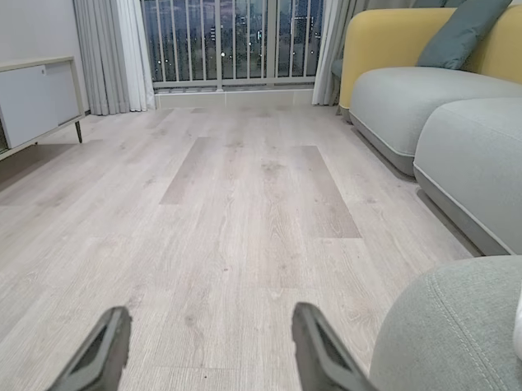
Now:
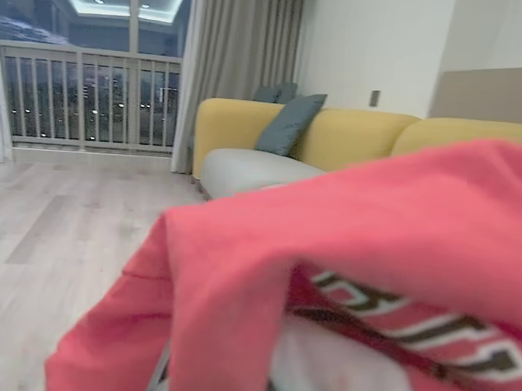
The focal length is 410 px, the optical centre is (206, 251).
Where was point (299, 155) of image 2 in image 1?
[477, 66]
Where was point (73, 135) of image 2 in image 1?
[211, 75]
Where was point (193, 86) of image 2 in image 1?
[340, 2]
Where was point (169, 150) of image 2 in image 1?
[310, 80]
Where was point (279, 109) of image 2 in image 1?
[450, 13]
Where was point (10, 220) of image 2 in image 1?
[159, 162]
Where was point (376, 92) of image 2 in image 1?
out of view
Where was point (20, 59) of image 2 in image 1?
[159, 0]
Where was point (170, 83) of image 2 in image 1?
[312, 3]
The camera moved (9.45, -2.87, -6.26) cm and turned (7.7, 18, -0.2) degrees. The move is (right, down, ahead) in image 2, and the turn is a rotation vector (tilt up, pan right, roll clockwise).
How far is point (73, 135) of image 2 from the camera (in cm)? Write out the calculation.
In image 1: (211, 75)
Lens distortion: small
Without the rotation = (211, 75) rotated by (-7.7, -18, 0.2) degrees = (82, 131)
Disparity in x = 82 - 73 = 9 px, too small to triangulate
Estimated depth ~ 400.9 cm
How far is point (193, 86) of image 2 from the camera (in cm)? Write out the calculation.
In image 1: (340, 2)
Lens distortion: small
Without the rotation = (340, 2) rotated by (-7.7, -18, 0.2) degrees = (203, 82)
Disparity in x = 203 - 193 = 10 px
Pixels from centre = 203 - 206 = -3 px
Depth = (focal length * move right - pixels from centre * move ahead) / disparity = (410 * 9.45 - (-3) * (-6.26)) / 10 = (3874.5 - 18.78) / 10 = 3855.72 / 10 = 385.6 cm
